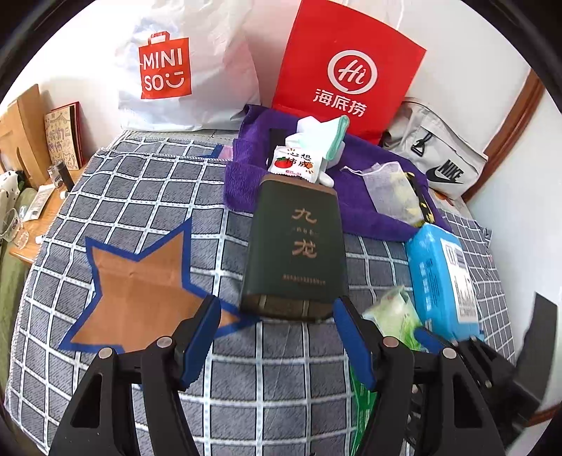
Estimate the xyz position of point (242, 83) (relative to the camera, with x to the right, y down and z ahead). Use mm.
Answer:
(-56, -221, 272)

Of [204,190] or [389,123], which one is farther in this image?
[389,123]

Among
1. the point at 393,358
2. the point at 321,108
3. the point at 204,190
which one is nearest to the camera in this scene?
the point at 393,358

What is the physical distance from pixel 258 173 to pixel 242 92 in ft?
0.575

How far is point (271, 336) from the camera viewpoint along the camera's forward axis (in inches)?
6.79

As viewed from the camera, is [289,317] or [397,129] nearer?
[289,317]

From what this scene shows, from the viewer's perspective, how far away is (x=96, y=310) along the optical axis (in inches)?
5.30

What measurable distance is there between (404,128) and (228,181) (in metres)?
0.395

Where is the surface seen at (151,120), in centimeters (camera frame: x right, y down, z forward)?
(-21.1, -18.2, 28.0)

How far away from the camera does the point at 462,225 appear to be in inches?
15.81

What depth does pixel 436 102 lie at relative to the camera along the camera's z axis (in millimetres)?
388

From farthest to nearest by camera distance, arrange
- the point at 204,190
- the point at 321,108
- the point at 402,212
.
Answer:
the point at 321,108 → the point at 402,212 → the point at 204,190

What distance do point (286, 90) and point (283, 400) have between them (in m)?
0.423

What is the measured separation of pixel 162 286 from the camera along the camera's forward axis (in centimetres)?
17.1

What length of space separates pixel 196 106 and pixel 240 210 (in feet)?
0.581

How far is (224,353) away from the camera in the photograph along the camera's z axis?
0.502ft

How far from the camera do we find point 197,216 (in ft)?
0.742

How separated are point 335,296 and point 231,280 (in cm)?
9.7

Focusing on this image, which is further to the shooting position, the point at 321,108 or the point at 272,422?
the point at 321,108

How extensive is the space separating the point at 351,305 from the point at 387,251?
20.1 cm

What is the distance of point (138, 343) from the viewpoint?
5.28 inches

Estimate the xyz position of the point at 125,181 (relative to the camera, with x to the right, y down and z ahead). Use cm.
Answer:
(-20.4, -6.6, 22.7)

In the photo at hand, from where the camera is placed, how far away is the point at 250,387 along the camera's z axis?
5.49 inches
